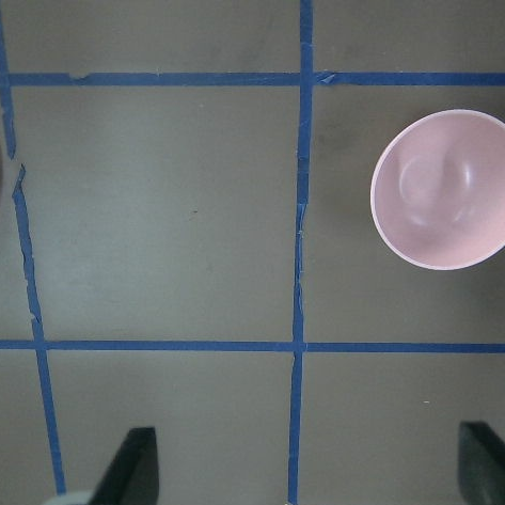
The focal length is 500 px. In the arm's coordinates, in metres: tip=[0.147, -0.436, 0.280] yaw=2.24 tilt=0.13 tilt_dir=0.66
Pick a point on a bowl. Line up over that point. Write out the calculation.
Bowl: pixel (452, 189)
Where the gripper would land: (283, 247)
Error right in the picture ~ 0.140 m
Error up in the picture ~ 0.048 m
Picture right, in the arm's axes = (cos(yaw), sin(yaw)) = (cos(2.24), sin(2.24)) = (-0.620, 0.784)
Picture up, in the arm's axes = (-sin(yaw), cos(yaw)) = (-0.784, -0.620)
Move = error right * picture right + error up * picture up = 0.140 * (-0.620, 0.784) + 0.048 * (-0.784, -0.620) = (-0.124, 0.080) m
Goal = tip + move = (0.147, -0.436) + (-0.124, 0.080) = (0.023, -0.356) m
Distance to move = sqrt((-0.124)**2 + 0.080**2) = 0.148 m
Lined up to begin with (within 0.02 m)? 0.148 >= 0.02, so no
